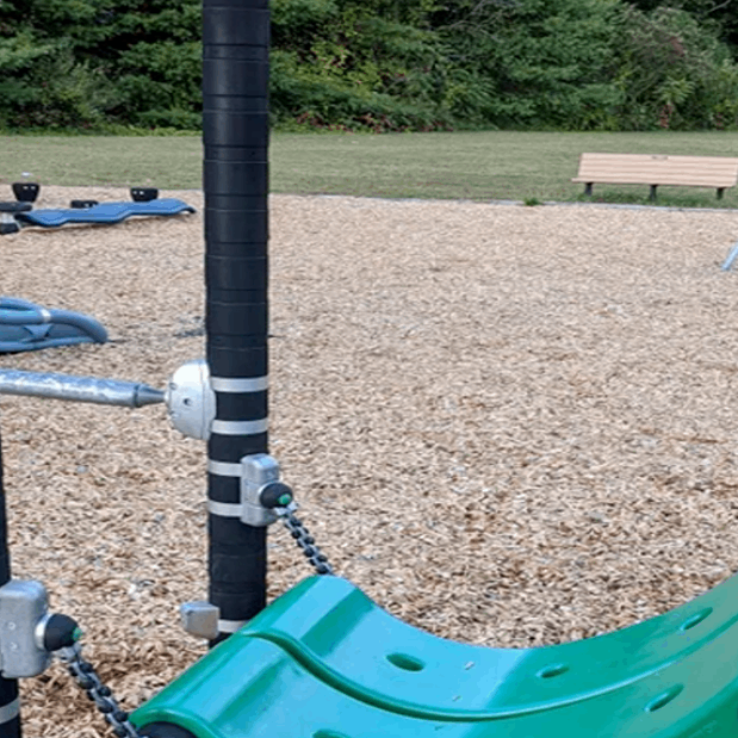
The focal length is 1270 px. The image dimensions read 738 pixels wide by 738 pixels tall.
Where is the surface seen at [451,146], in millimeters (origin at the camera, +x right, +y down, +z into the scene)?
(1439, -3839, 22290)

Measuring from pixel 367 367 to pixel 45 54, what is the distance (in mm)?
19857

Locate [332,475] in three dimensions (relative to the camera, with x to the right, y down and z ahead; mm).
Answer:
(-136, 396, 4712)

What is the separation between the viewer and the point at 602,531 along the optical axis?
415 cm

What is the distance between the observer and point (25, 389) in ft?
7.38

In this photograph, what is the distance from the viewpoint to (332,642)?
249 centimetres

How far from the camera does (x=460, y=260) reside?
9.71 m

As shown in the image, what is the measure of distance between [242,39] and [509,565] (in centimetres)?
194

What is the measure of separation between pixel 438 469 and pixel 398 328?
8.47ft

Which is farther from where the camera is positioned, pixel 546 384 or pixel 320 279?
pixel 320 279

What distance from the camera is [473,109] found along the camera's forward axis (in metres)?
27.9

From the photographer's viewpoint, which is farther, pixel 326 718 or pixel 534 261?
pixel 534 261

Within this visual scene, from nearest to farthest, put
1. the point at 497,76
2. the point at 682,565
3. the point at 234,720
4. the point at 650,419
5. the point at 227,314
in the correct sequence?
the point at 234,720, the point at 227,314, the point at 682,565, the point at 650,419, the point at 497,76

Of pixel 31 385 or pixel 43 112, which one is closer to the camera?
pixel 31 385

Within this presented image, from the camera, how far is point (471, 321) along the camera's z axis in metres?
7.52

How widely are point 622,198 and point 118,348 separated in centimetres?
912

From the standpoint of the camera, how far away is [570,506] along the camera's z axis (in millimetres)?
4390

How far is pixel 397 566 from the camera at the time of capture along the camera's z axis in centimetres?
386

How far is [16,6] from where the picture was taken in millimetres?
25110

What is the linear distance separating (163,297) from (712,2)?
1146 inches

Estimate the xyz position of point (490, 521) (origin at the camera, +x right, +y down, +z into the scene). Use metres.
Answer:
(0.41, 0.51, 4.23)

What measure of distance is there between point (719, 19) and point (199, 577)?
33.0m

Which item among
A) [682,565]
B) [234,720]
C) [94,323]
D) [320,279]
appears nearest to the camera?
[234,720]
